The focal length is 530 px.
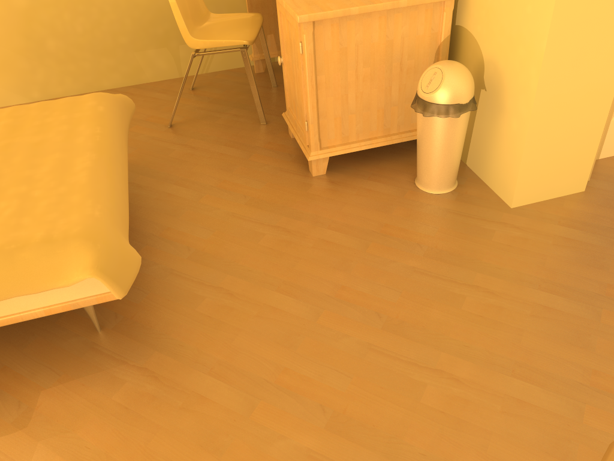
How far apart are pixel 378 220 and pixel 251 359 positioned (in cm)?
81

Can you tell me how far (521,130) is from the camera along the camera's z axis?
6.45 feet

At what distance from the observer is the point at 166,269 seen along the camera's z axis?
1988mm

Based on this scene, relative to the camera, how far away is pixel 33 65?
3.20 m

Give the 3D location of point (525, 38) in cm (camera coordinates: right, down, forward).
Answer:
(75, -66, 183)

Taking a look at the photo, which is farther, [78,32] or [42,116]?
[78,32]

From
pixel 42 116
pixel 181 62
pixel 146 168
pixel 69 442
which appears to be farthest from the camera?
pixel 181 62

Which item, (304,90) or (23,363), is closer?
(23,363)

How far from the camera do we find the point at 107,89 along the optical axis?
340 cm

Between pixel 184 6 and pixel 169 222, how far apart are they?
127cm

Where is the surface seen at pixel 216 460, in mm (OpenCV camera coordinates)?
(-236, 597, 1381)

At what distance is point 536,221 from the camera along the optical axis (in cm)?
207

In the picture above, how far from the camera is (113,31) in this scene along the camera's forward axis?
3209mm

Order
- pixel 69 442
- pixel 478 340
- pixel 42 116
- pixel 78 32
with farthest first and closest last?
1. pixel 78 32
2. pixel 42 116
3. pixel 478 340
4. pixel 69 442

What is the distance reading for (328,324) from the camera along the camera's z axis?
172 centimetres

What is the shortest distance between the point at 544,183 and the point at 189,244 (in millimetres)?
1431

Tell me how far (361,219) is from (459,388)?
83 cm

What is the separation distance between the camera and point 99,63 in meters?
3.29

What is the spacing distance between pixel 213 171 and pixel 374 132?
77 centimetres

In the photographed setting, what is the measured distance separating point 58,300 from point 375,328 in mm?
967

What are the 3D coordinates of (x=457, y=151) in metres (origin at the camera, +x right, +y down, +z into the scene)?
(0.61, -0.32, 2.15)

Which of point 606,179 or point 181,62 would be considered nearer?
point 606,179

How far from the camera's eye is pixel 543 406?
1443 millimetres
